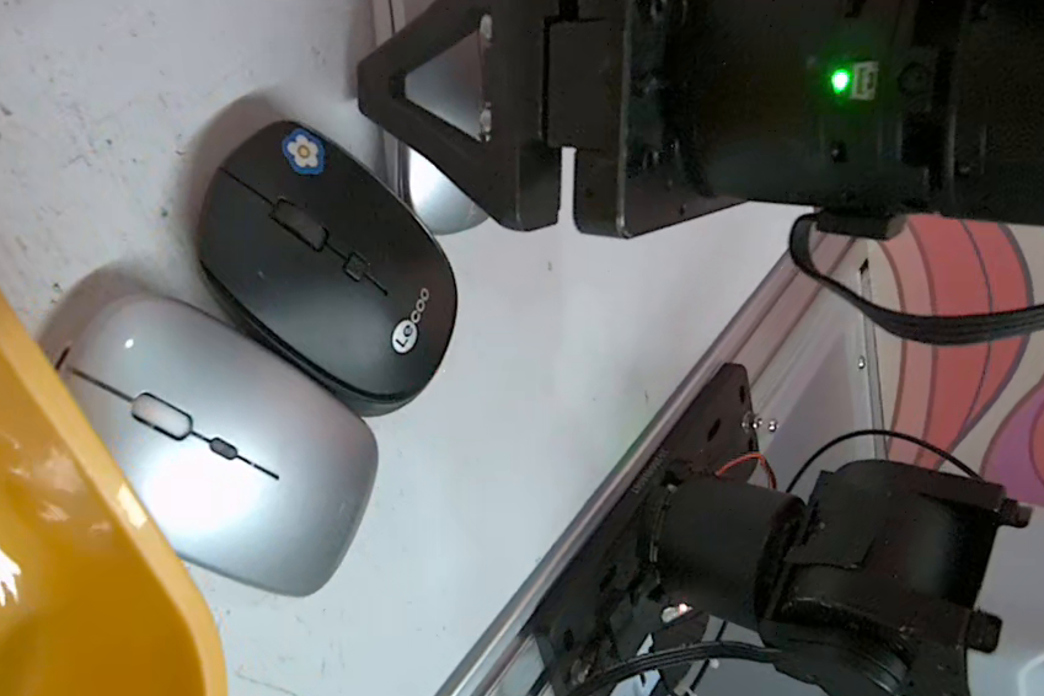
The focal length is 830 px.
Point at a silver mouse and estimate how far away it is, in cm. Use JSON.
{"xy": [247, 460], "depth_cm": 21.9}
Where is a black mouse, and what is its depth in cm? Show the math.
Location: (328, 271)
Endpoints: (214, 176), (443, 354)
Size in pixels = √((443 - 214)² + (354 - 176)²) = 290 px
Real size ≈ 8.5 cm
Distance = focal length · real size / size in pixels = 830 · 8.5 / 290 = 24.3 cm
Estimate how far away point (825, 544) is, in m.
0.335
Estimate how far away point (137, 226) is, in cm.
21.6
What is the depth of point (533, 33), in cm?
20.0
